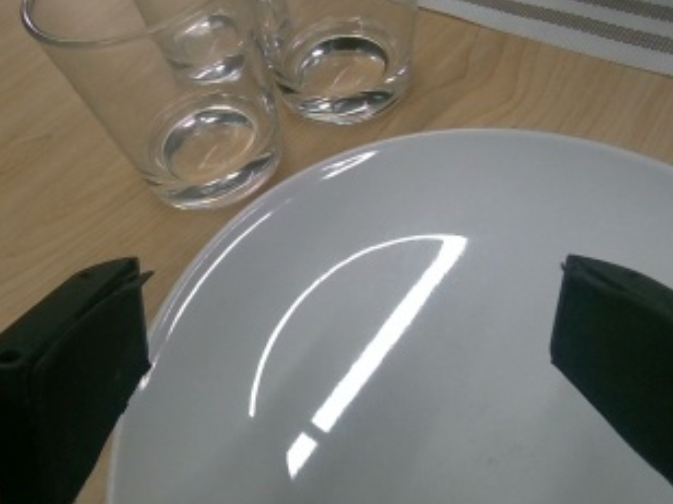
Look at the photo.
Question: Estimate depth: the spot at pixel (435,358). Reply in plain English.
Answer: Measured from the camera, the spot at pixel (435,358) is 14.8 cm away.

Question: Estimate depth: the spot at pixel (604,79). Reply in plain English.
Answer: Measured from the camera, the spot at pixel (604,79) is 21.5 cm away.

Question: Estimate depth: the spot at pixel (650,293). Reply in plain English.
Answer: Measured from the camera, the spot at pixel (650,293) is 8.1 cm away.

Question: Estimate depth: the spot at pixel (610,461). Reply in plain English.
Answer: Measured from the camera, the spot at pixel (610,461) is 13.0 cm away.

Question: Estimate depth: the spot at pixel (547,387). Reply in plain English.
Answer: Measured from the camera, the spot at pixel (547,387) is 14.1 cm away.

